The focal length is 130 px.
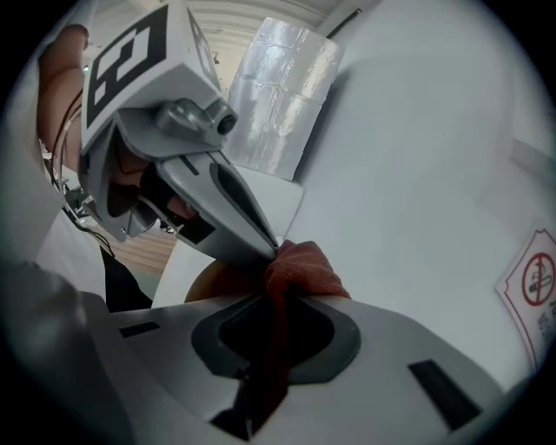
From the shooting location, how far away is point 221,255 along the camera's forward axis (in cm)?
7.6

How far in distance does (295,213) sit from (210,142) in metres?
0.525

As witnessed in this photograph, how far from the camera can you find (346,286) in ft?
0.920

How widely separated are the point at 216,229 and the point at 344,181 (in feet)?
1.302

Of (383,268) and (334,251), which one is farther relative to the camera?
(334,251)

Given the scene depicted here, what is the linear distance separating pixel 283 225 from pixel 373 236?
40.2 centimetres

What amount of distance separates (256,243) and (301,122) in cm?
55.0

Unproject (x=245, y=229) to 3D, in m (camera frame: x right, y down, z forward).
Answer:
(-0.020, 0.006, 0.079)

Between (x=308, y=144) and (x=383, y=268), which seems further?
(x=308, y=144)

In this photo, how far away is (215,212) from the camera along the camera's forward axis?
6.2 centimetres

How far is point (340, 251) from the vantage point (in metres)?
0.326

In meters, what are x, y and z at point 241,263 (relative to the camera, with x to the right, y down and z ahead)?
(-0.024, 0.028, 0.083)

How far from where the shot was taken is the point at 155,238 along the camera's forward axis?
1102 mm

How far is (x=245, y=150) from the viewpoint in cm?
48.0

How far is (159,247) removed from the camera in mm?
1043

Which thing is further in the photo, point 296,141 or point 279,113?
point 296,141

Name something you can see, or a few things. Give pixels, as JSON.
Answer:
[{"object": "bowl", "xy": [219, 281]}, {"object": "red cloth", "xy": [299, 266]}]

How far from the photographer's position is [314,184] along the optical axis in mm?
498
